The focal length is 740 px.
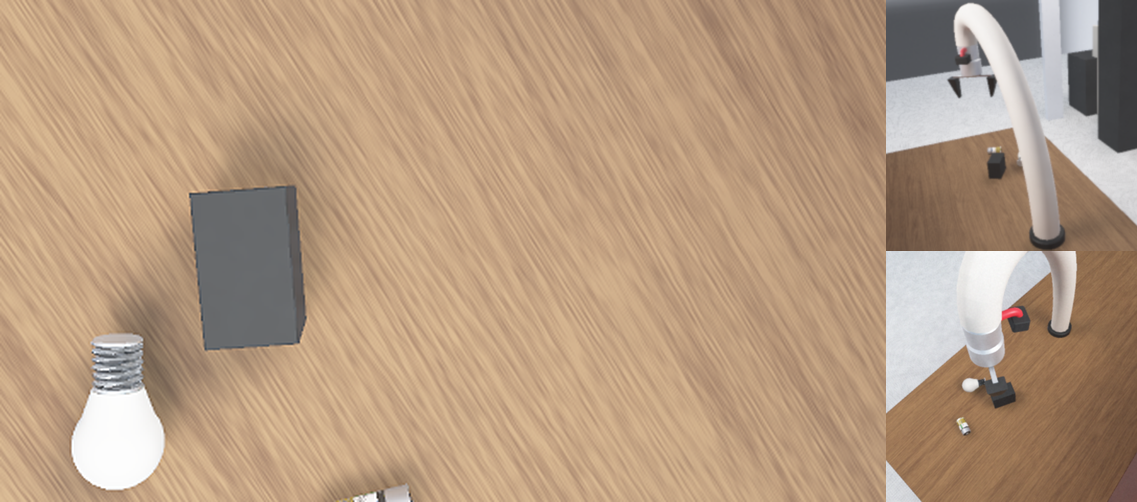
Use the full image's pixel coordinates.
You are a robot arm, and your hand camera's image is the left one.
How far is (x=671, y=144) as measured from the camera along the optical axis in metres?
0.405

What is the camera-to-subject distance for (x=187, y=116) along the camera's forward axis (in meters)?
0.371

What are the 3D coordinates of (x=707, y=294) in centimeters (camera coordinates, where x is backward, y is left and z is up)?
(-41.5, -13.7, -2.3)

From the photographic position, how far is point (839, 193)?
0.418m

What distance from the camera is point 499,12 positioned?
15.23 inches

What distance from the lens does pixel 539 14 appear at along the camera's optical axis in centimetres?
39.0

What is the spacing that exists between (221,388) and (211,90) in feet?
0.518

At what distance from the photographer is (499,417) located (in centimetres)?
40.8

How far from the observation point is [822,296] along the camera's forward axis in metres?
0.423

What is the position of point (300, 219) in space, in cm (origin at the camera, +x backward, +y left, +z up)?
(-38.4, 7.6, 1.7)

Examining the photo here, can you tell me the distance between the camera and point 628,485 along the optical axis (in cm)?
42.0

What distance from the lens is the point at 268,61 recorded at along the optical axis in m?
0.374

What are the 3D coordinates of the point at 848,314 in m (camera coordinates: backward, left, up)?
(-0.426, -0.210, -0.034)

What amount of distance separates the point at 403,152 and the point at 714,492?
0.251m
